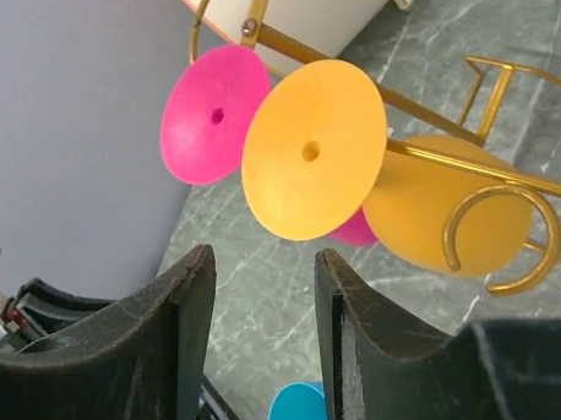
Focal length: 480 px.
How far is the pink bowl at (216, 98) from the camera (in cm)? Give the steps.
True size ≈ 7.4 cm
Edges: (184, 180), (239, 45)
Size in pixels = sqrt((239 - 184)^2 + (180 - 45)^2) = 146 px
Distance from the camera = focal length * true size / size in pixels = 480 * 7.4 / 146 = 24.3 cm
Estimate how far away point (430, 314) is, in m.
0.499
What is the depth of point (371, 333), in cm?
7.8
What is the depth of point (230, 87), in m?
0.247
